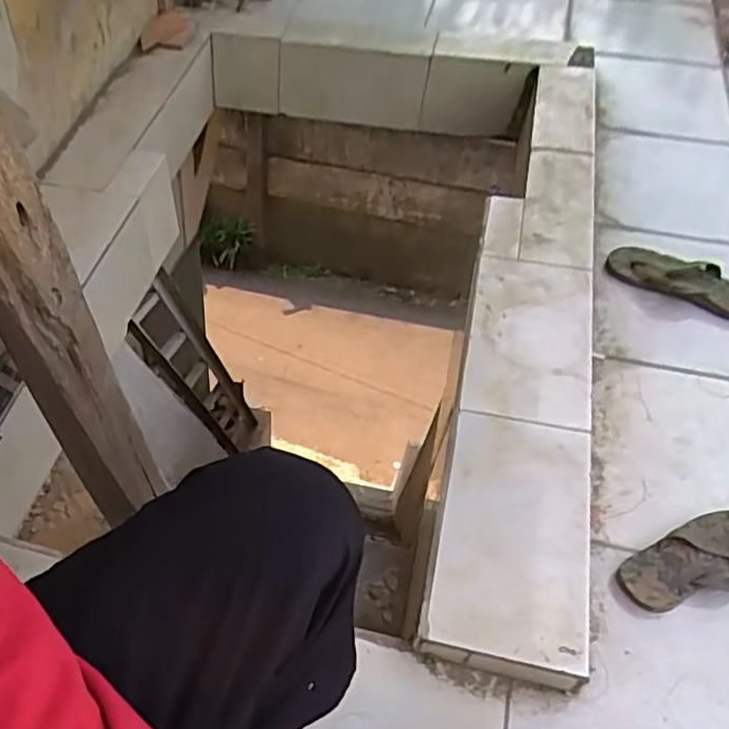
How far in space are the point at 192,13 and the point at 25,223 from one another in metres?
1.645

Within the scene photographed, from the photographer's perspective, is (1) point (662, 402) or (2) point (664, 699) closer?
(2) point (664, 699)

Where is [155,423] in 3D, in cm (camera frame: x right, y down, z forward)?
(-60.8, 17.3, 187.8)

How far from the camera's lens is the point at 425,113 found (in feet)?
6.390

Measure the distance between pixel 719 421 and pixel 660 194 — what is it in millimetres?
602

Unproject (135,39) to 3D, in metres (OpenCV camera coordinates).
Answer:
(-0.624, -0.829, 1.911)

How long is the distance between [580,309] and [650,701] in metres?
0.658

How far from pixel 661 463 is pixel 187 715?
92.4 cm

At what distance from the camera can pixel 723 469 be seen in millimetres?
1112

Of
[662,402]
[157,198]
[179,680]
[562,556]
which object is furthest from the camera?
[157,198]

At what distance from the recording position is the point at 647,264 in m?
1.441

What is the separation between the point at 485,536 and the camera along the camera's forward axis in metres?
0.943

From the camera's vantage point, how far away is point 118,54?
187.7cm

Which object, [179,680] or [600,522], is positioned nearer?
[179,680]

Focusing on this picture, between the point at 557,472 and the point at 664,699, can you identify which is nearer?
the point at 664,699

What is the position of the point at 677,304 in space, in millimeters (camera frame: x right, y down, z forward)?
(552, -84, 1403)

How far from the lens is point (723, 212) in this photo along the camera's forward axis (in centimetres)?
155.6

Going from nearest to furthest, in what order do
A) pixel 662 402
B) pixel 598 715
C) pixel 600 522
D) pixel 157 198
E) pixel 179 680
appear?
pixel 179 680
pixel 598 715
pixel 600 522
pixel 662 402
pixel 157 198

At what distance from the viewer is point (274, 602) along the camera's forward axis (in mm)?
405

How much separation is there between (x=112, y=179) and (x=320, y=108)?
0.727 metres

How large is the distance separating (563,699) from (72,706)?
0.705m

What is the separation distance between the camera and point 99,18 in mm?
1802

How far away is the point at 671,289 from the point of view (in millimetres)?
1413
